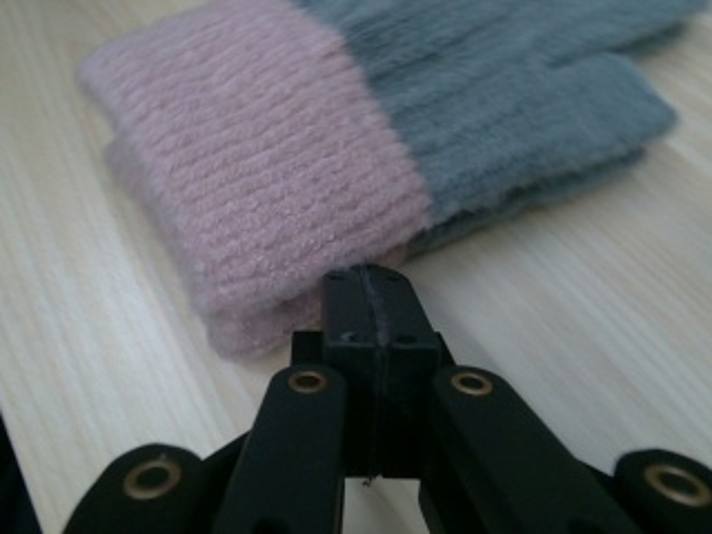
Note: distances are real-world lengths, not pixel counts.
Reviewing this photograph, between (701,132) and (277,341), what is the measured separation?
0.124 metres

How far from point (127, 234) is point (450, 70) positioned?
0.336 ft

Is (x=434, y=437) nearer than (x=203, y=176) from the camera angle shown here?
Yes

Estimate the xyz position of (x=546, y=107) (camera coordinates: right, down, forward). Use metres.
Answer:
(0.048, -0.040, 0.127)

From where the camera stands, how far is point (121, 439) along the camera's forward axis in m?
0.117

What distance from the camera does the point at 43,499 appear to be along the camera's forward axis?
11.3cm

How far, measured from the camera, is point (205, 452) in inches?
4.51

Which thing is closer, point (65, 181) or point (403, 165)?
point (403, 165)

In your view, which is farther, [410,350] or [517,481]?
[410,350]

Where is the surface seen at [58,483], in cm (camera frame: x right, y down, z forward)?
(-7.4, 5.4, 11.4)

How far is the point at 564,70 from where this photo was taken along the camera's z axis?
0.133 metres

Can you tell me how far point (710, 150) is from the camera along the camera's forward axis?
134 millimetres

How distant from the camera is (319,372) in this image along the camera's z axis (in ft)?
0.233

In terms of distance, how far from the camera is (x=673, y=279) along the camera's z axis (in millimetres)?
123

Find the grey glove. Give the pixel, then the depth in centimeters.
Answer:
(510, 101), 12.8 centimeters

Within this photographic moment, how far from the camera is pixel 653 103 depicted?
12.8 centimetres

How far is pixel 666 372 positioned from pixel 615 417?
16 millimetres

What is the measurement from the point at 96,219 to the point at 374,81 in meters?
0.091
